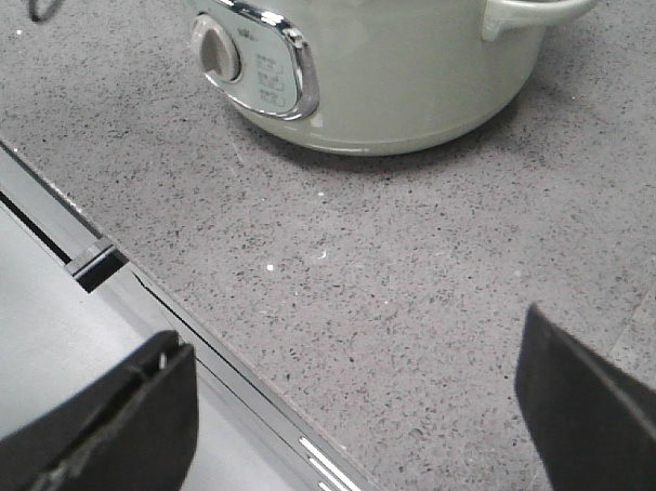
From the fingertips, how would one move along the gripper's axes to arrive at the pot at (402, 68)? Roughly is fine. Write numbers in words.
Twenty-seven millimetres to the right, forty-six millimetres up and two hundred millimetres forward
